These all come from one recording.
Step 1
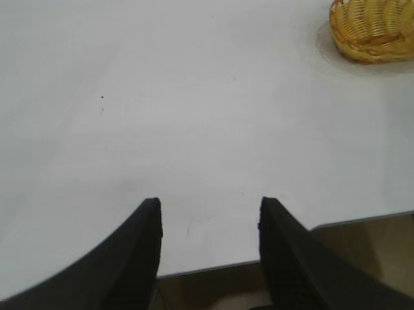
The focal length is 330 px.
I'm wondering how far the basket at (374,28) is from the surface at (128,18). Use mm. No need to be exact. 349 mm.
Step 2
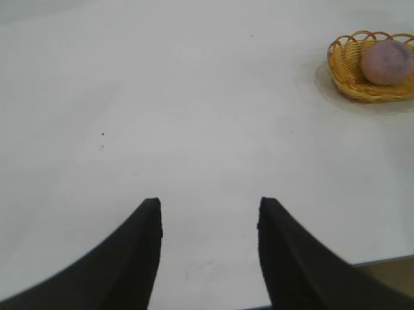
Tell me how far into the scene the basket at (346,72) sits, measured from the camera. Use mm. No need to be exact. 466 mm.
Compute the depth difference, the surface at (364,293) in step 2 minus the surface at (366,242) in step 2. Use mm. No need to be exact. -281 mm.
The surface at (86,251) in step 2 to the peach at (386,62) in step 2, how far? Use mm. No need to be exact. 418 mm.
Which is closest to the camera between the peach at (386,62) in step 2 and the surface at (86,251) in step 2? The surface at (86,251) in step 2.
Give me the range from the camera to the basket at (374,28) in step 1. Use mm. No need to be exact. 471 mm.
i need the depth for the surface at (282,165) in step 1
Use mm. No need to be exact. 377 mm.
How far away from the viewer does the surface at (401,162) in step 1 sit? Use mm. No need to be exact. 384 mm.
